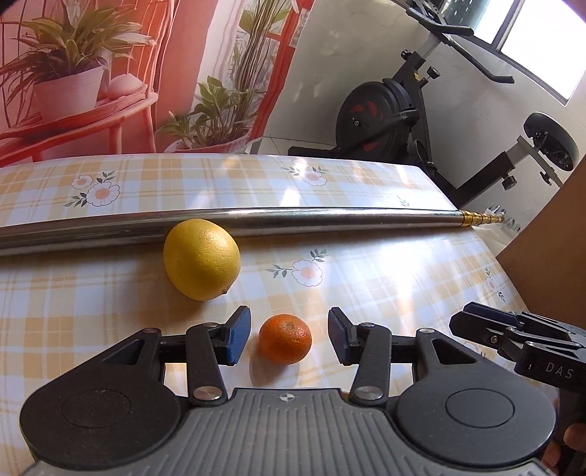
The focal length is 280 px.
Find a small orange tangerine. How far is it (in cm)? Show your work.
Position in the image: (286, 338)
Edge pixels: (257, 337), (312, 341)
Size in pixels = √((312 - 257)² + (341 - 337)²) = 55 px
Real size ≈ 3.8 cm
Depth = focal length × real size / size in pixels = 280 × 3.8 / 55 = 19.3 cm
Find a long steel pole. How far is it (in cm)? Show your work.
Position in the image: (329, 216)
Edge pixels: (249, 208), (251, 236)
Size in pixels = √((251 - 249)² + (236 - 208)²) = 28 px
Real size ≈ 2.6 cm
Depth = focal length × real size / size in pixels = 280 × 2.6 / 28 = 26.0 cm
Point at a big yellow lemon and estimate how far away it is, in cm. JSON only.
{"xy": [201, 260], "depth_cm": 17.4}
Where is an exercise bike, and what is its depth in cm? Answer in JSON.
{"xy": [385, 113], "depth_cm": 103.7}
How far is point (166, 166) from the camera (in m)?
0.30
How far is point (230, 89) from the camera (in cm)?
67.0
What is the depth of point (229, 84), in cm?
65.6
